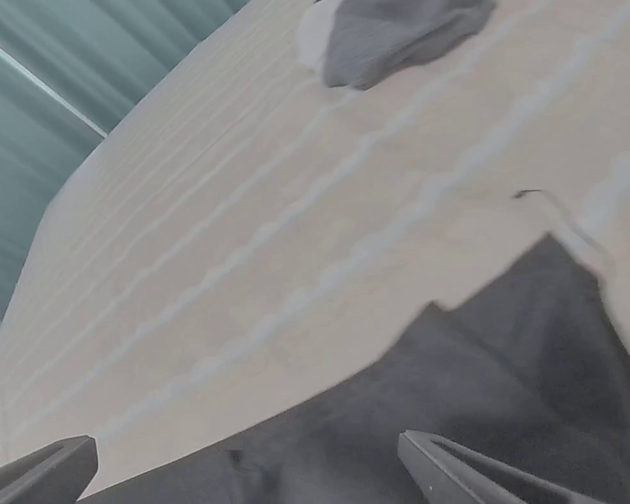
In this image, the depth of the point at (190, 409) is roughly 201 millimeters.
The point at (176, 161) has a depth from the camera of 452 millimeters.
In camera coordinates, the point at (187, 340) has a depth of 240 millimeters.
